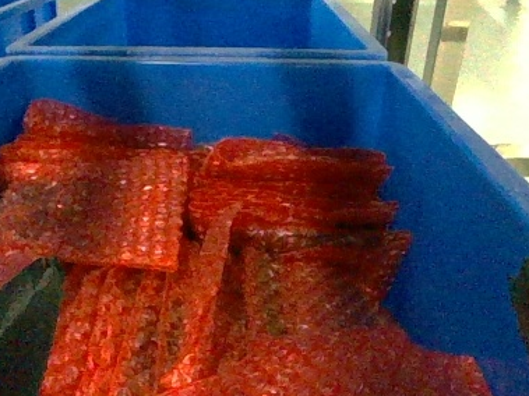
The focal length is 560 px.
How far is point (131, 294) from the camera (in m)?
0.315
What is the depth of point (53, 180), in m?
0.409
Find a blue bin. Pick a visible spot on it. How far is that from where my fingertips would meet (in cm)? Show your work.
Where the fingertips would meet: at (280, 272), depth ≈ 10.1 cm
Blue bin: at (130, 21), depth ≈ 91.9 cm
Ahead = object depth − fingertip depth = 91.9 − 10.1 = 81.8 cm
Right of the fingertips ≈ -17.3 cm
Down from the fingertips ≈ -22.8 cm
Distance = √(ahead² + right² + down²) = √(81.8² + (-17.3)² + (-22.8)²) = 86.7 cm
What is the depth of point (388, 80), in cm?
46.5
